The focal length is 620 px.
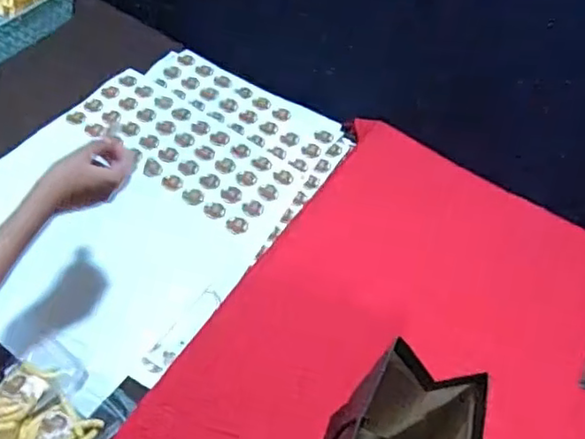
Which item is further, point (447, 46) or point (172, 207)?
point (447, 46)

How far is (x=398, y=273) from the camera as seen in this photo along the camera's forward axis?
2.711 ft

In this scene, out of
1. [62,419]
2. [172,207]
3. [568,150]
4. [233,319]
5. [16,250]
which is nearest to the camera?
[16,250]

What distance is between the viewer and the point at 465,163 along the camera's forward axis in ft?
3.394

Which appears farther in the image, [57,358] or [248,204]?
[248,204]

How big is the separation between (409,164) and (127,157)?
1.583 ft

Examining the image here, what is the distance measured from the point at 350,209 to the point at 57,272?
0.417 meters

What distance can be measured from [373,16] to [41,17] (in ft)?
1.809

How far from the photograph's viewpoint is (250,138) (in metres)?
0.972

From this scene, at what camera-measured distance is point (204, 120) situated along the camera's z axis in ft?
3.190

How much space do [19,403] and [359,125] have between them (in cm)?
65.9

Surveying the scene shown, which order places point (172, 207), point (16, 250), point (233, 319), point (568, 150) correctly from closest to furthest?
1. point (16, 250)
2. point (233, 319)
3. point (172, 207)
4. point (568, 150)

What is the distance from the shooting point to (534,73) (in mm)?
947

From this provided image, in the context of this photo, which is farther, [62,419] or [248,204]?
[248,204]

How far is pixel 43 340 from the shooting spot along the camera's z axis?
69.9 cm

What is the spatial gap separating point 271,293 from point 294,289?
3.0cm

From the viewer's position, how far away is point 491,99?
0.983 meters

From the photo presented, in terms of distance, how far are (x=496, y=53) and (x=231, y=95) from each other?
1.292 feet

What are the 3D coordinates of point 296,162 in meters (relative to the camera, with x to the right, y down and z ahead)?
(-0.001, -0.087, 0.966)

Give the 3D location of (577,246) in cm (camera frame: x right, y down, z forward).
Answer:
(36.5, 3.7, 90.7)

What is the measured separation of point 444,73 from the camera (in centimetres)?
99.6

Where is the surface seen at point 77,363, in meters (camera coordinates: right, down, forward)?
(-0.257, 0.172, 0.698)

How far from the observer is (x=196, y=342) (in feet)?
2.412
